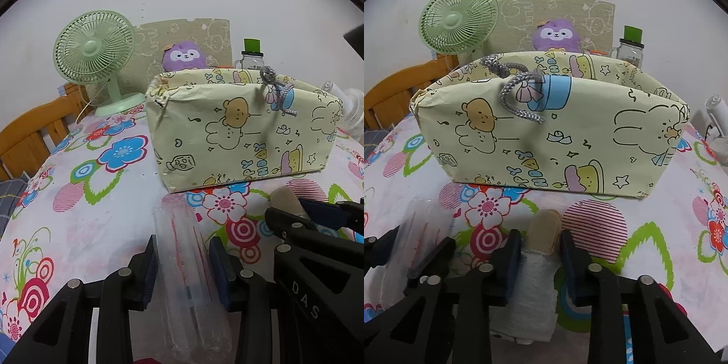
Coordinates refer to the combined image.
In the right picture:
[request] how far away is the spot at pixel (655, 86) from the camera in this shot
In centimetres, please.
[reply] 10.9 centimetres.
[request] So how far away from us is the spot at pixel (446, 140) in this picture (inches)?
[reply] 4.3 inches.
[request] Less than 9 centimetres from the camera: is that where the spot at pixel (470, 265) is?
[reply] No.
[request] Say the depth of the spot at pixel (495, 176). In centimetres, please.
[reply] 14.1 centimetres.
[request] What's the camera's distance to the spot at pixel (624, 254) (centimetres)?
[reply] 11.5 centimetres.
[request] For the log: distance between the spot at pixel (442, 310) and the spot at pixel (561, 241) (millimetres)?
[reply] 85 millimetres.
